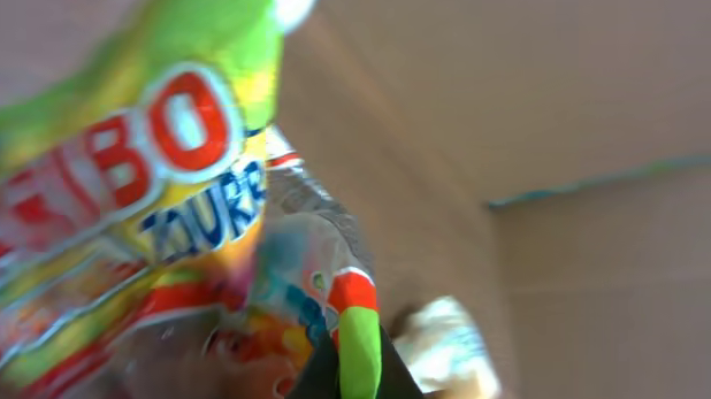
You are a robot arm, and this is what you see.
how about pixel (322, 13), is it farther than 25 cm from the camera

yes

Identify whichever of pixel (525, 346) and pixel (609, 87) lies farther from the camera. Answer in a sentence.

When pixel (525, 346) and pixel (609, 87) are compared by camera distance, the farther is pixel (525, 346).

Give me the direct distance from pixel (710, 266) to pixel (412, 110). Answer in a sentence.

A straight line from pixel (710, 266) to pixel (412, 110) would be 55.4 cm long.

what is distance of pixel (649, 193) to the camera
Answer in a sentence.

Pixel (649, 193) has a depth from the camera of 69.0 cm.

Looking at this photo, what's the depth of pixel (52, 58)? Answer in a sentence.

The camera is separated from pixel (52, 58) by 18.3 cm.

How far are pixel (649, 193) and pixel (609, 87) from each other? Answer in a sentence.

The straight-line distance between pixel (649, 193) and pixel (609, 87) is 27.2 cm.

